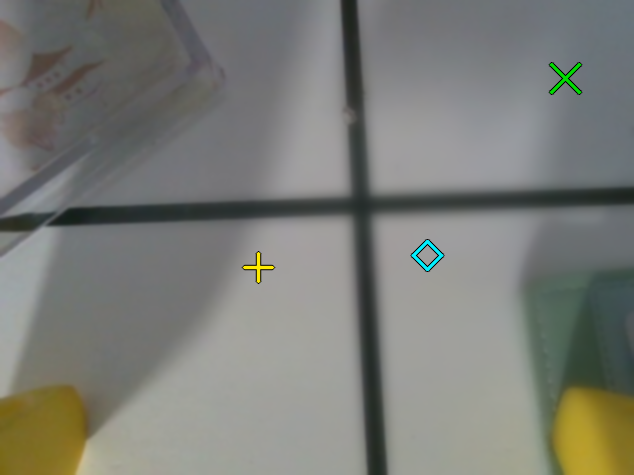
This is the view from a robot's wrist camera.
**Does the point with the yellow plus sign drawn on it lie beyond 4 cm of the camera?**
Yes

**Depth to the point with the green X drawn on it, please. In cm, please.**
11

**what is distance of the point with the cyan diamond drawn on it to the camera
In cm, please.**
10

